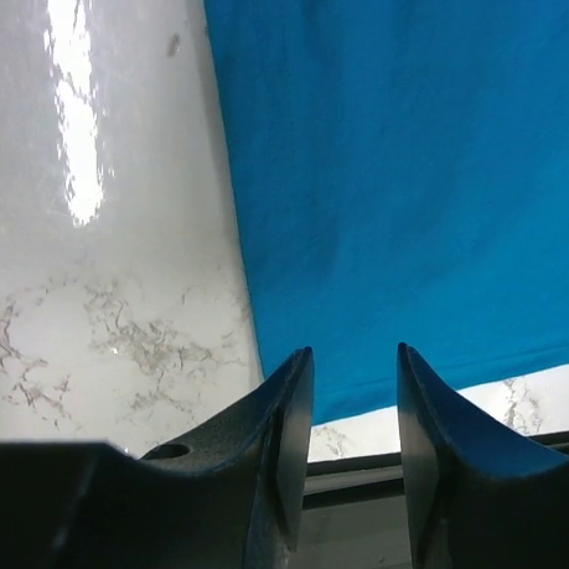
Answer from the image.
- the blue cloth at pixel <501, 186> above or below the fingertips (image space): above
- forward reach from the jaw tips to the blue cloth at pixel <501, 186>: 7 centimetres
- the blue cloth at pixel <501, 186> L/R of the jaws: right
